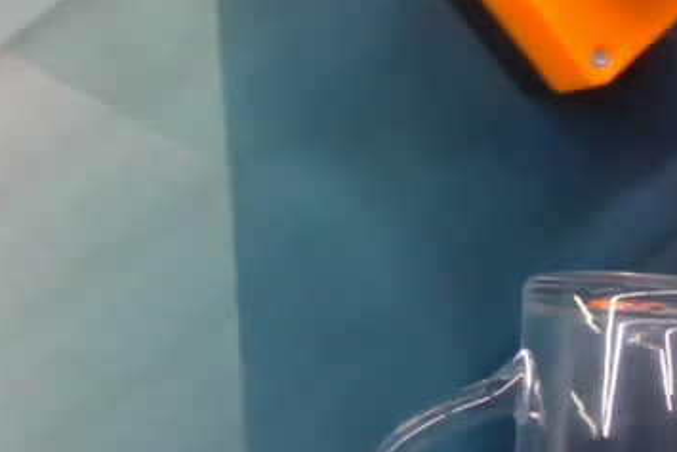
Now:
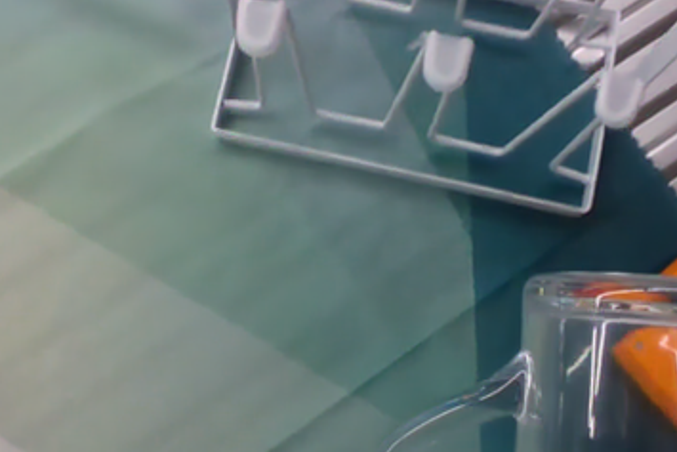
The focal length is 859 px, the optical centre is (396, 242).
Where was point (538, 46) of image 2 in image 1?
out of view
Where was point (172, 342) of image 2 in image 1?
out of view
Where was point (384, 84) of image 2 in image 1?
out of view
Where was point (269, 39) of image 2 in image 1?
out of view
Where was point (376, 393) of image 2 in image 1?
[44, 52]
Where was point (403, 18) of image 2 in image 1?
out of view
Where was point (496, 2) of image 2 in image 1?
out of view
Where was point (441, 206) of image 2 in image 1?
out of view
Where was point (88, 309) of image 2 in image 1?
out of view
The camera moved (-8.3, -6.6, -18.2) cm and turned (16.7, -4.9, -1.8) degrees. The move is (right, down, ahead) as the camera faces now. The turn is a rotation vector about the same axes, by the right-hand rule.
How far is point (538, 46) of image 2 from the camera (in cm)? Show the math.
Match in image 1: out of view, so can't triangulate
Depth ≈ 54.4 cm
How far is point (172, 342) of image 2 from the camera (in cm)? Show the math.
Match in image 1: out of view, so can't triangulate
Depth ≈ 49.2 cm
